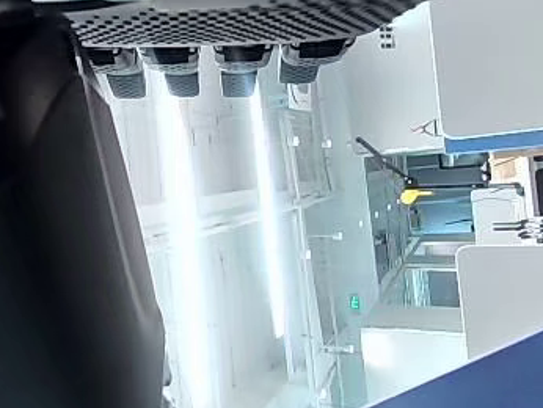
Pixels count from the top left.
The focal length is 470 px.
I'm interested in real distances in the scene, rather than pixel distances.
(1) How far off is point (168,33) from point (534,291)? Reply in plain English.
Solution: That's roughly 1144 millimetres.
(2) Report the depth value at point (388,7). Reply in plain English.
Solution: I'd say 72 millimetres.
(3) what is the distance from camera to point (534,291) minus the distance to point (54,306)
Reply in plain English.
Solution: 1022 millimetres more distance.
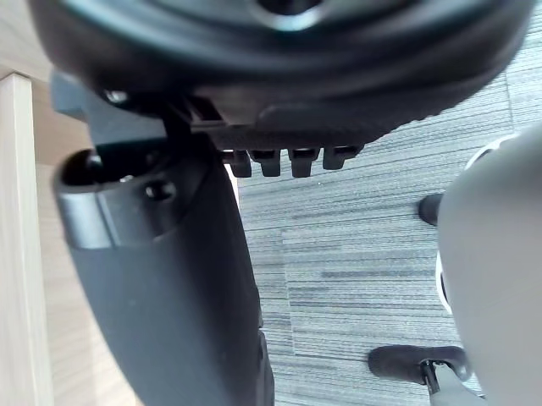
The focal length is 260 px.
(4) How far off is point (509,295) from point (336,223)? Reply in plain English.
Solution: That's roughly 466 millimetres.
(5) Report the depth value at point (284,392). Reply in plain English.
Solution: I'd say 631 millimetres.
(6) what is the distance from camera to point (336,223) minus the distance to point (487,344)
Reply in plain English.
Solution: 443 millimetres more distance.
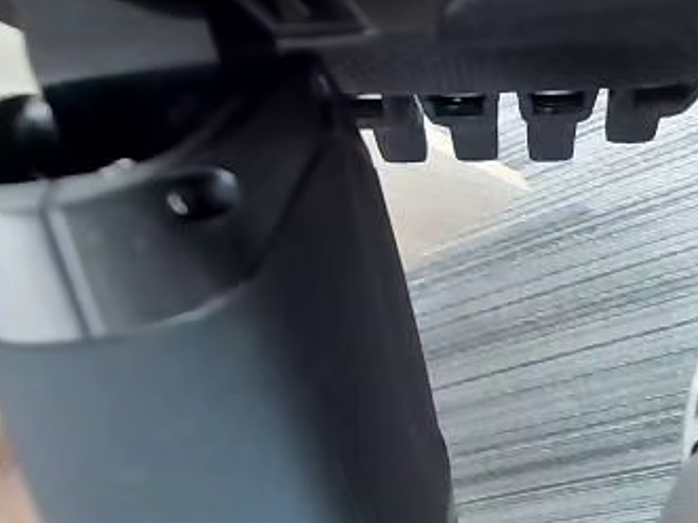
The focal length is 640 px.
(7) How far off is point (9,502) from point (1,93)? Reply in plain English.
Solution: That's roughly 693 millimetres.
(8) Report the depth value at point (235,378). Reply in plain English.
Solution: I'd say 57 millimetres.
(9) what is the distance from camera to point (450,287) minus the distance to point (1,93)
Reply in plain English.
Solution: 415 millimetres more distance.
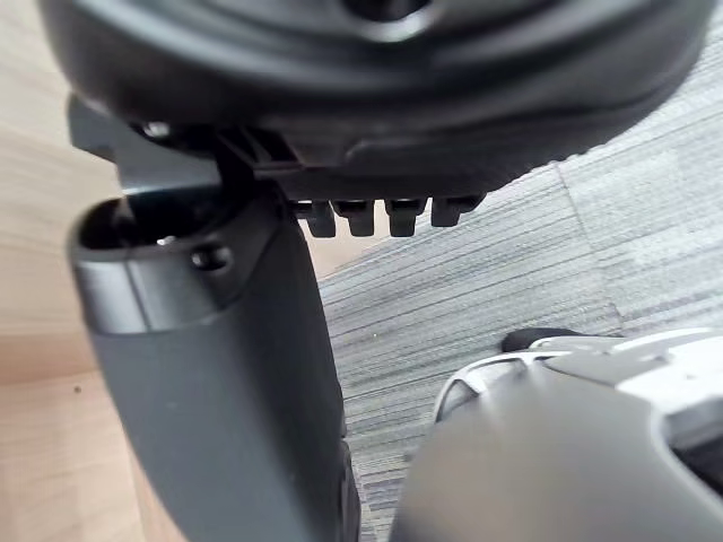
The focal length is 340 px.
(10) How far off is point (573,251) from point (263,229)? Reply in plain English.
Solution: That's roughly 572 millimetres.
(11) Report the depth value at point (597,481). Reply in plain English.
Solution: I'd say 71 millimetres.
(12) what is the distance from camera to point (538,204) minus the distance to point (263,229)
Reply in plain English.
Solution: 484 millimetres more distance.
